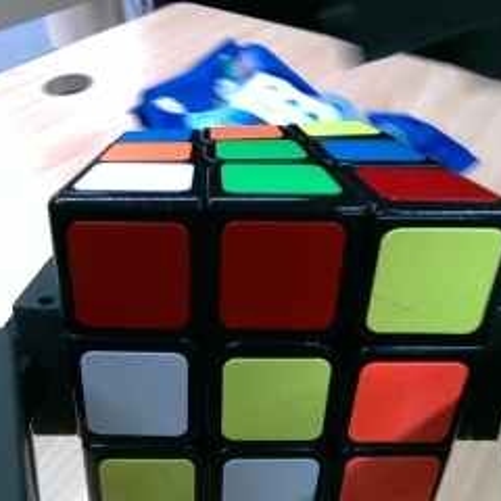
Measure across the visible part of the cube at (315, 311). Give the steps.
Real span ≈ 6.4 cm
Endpoints: (63, 311), (497, 311)
Span in the image = 497 - 63 = 434 px
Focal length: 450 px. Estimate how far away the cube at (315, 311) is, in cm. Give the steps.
Depth = focal length * real span / span in the image = 450 * 6.4 / 434 = 6.6 cm
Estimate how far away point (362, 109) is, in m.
0.383
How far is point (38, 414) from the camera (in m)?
0.080
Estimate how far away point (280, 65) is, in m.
0.338
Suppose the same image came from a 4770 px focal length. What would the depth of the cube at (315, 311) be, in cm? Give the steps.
Depth = focal length * real span / span in the image = 4770 * 6.4 / 434 = 70.3 cm
